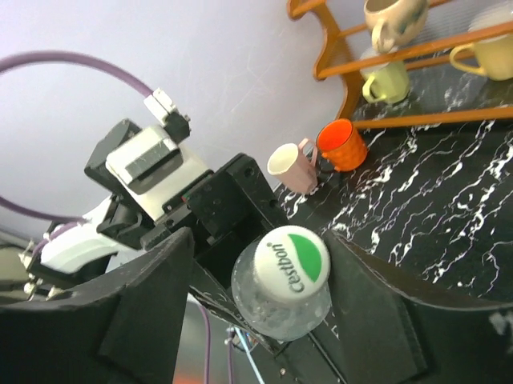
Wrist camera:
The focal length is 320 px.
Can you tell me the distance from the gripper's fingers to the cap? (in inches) About 1.0 inches.
